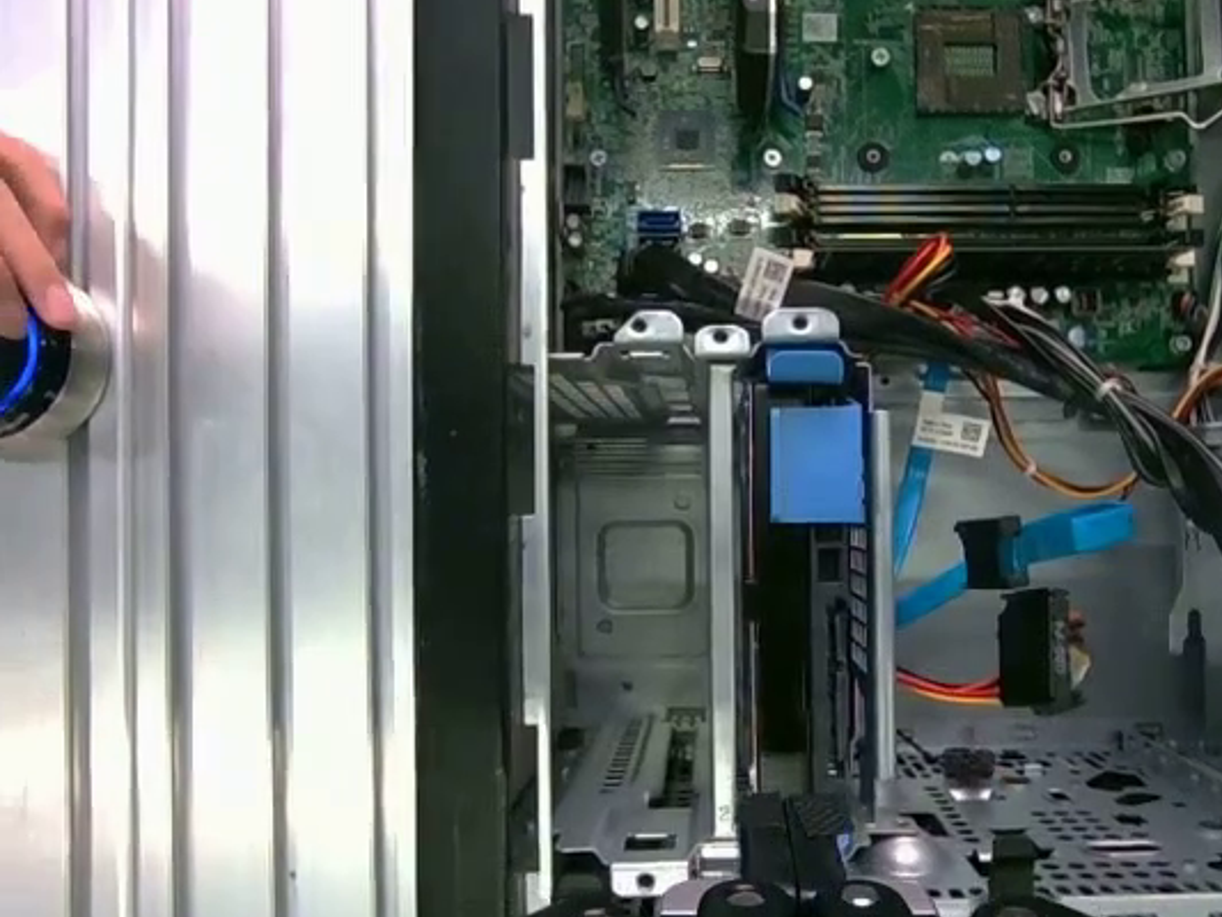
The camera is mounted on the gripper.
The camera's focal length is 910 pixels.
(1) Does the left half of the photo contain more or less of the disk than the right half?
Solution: Less.
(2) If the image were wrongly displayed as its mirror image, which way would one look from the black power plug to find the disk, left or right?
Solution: Right.
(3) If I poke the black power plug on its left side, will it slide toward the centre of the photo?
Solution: No.
